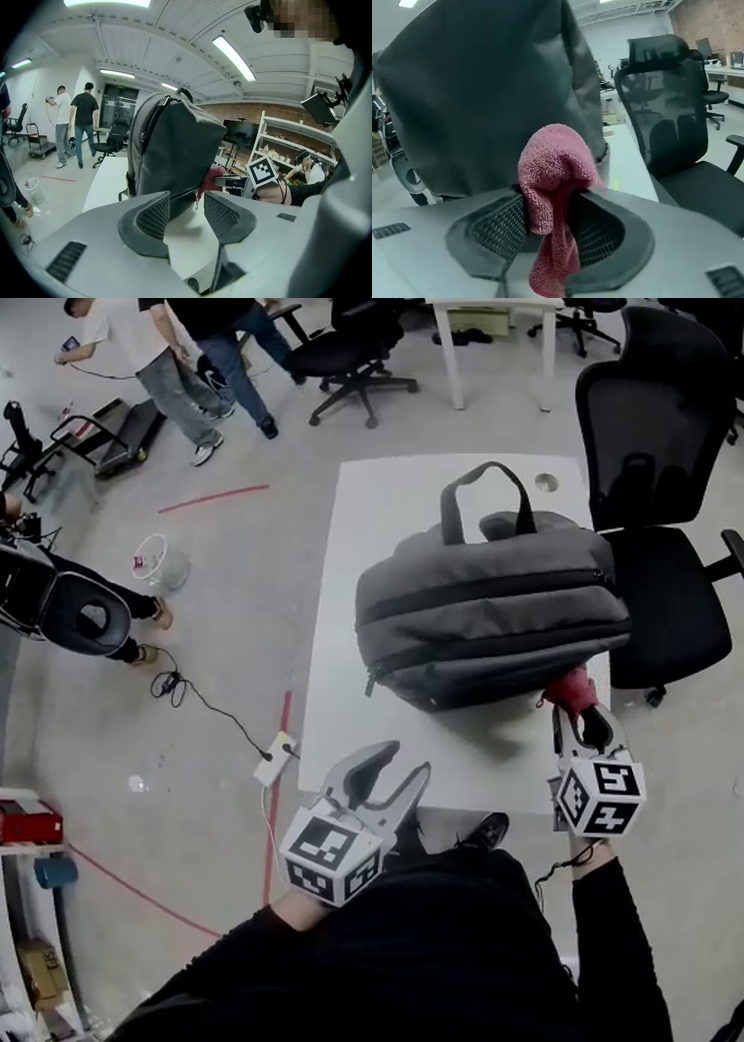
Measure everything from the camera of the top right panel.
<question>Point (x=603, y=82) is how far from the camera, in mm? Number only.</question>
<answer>1601</answer>
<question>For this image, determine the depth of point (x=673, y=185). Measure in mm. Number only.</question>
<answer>628</answer>
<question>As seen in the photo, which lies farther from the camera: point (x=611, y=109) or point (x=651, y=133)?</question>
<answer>point (x=611, y=109)</answer>
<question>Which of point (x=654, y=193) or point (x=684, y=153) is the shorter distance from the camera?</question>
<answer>point (x=654, y=193)</answer>
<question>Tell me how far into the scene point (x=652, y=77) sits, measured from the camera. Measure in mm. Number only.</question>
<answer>582</answer>
